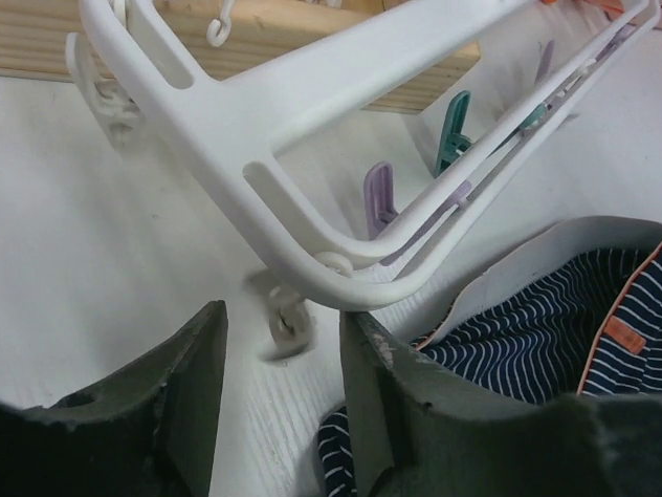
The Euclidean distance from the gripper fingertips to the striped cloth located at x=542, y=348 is 168 mm.
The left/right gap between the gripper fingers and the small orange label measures 177 mm to the right.
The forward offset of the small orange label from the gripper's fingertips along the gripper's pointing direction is 39 mm.
